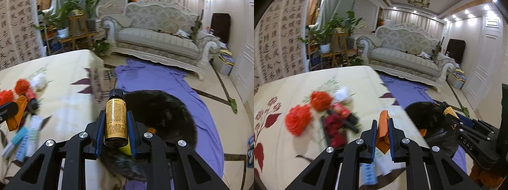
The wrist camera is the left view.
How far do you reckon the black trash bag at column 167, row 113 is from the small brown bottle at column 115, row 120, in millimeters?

approx 293 mm

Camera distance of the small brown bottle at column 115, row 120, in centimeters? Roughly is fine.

It's roughly 11 cm from the lens.

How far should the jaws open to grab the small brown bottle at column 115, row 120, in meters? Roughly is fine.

Probably around 0.02 m.

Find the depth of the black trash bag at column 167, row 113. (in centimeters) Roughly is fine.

Roughly 34 cm from the viewpoint.

